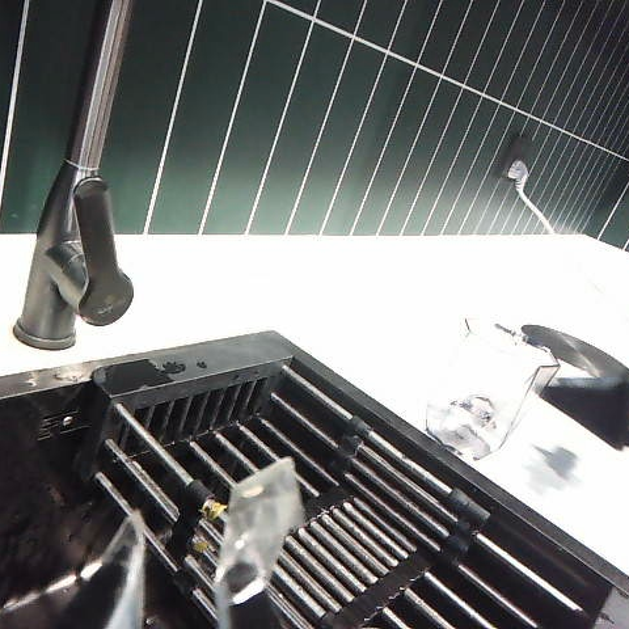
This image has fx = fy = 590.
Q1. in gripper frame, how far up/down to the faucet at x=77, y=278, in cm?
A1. down 9.2 centimetres

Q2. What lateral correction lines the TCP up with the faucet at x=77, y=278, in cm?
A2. left 10.2 centimetres

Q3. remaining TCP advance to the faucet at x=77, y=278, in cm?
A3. 29.6 centimetres

